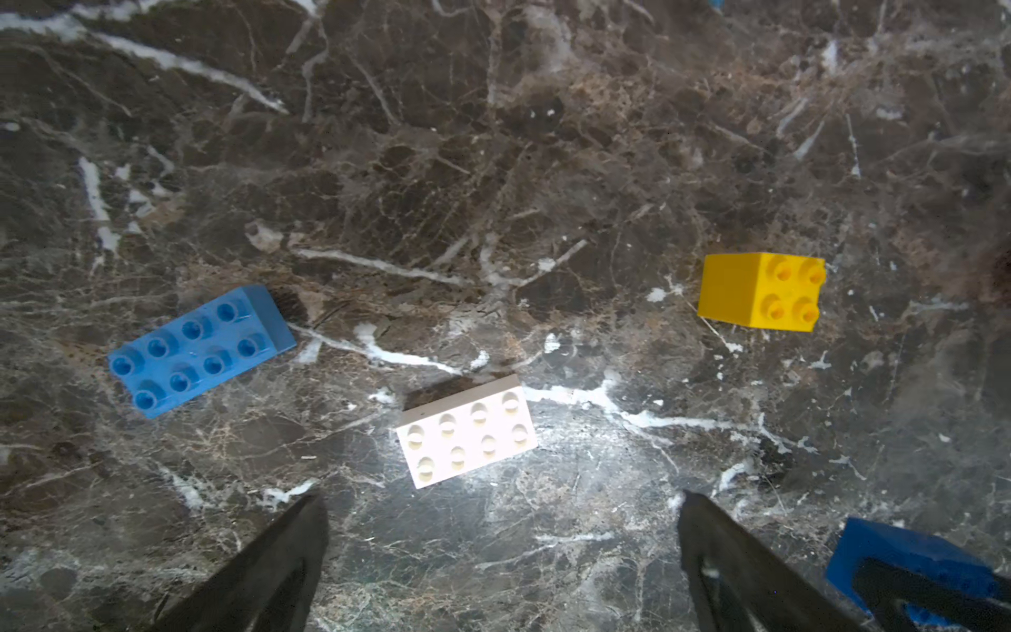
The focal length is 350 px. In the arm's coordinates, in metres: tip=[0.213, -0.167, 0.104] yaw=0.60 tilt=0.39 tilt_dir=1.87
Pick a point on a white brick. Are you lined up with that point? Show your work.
White brick: at (466, 428)
Where the gripper would land: (482, 410)
Gap right in the picture ≈ -0.008 m
Gap up in the picture ≈ -0.008 m
Picture right, in the arm's axes = (cos(yaw), sin(yaw)) = (cos(0.60), sin(0.60)) = (0.825, 0.565)
Picture up, in the arm's axes = (-sin(yaw), cos(yaw)) = (-0.565, 0.825)
Move = gap right × picture right + gap up × picture up = -0.008 × (0.825, 0.565) + (-0.008) × (-0.565, 0.825) = (-0.002, -0.011) m
Target = tip + move = (0.213, -0.167) + (-0.002, -0.011) = (0.211, -0.178) m
Distance to move = √((-0.002)² + (-0.011)²) = 0.011 m
Lined up (within 0.02 m)? 0.011 < 0.02, so yes
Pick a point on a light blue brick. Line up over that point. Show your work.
Light blue brick: at (199, 350)
Where the gripper would land: (482, 410)
Gap right in the picture ≈ -0.125 m
Gap up in the picture ≈ 0.032 m
Picture right, in the arm's axes = (cos(yaw), sin(yaw)) = (cos(0.60), sin(0.60)) = (0.825, 0.565)
Picture up, in the arm's axes = (-sin(yaw), cos(yaw)) = (-0.565, 0.825)
Move = gap right × picture right + gap up × picture up = -0.125 × (0.825, 0.565) + 0.032 × (-0.565, 0.825) = (-0.121, -0.044) m
Target = tip + move = (0.213, -0.167) + (-0.121, -0.044) = (0.092, -0.211) m
Distance to move = √((-0.121)² + (-0.044)²) = 0.129 m
Lined up before the move (within 0.02 m)? 0.129 ≥ 0.02, so no
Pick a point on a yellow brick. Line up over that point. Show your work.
Yellow brick: at (762, 290)
Where the gripper would land: (482, 410)
Gap right in the picture ≈ 0.124 m
Gap up in the picture ≈ 0.055 m
Picture right, in the arm's axes = (cos(yaw), sin(yaw)) = (cos(0.60), sin(0.60)) = (0.825, 0.565)
Picture up, in the arm's axes = (-sin(yaw), cos(yaw)) = (-0.565, 0.825)
Move = gap right × picture right + gap up × picture up = 0.124 × (0.825, 0.565) + 0.055 × (-0.565, 0.825) = (0.071, 0.115) m
Target = tip + move = (0.213, -0.167) + (0.071, 0.115) = (0.284, -0.052) m
Distance to move = √(0.071² + 0.115²) = 0.135 m
Lined up before the move (within 0.02 m)? 0.135 ≥ 0.02, so no
